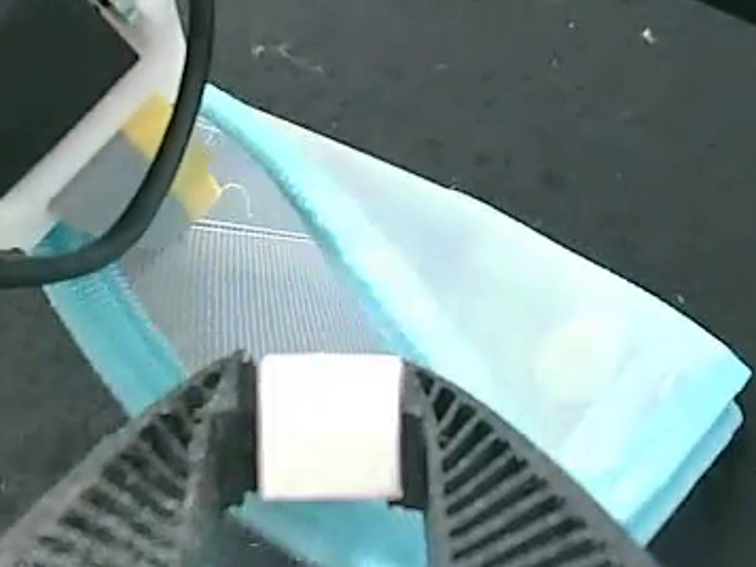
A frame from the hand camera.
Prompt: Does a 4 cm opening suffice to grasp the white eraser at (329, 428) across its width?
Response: Yes.

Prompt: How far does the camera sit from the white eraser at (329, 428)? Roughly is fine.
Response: About 12 cm.

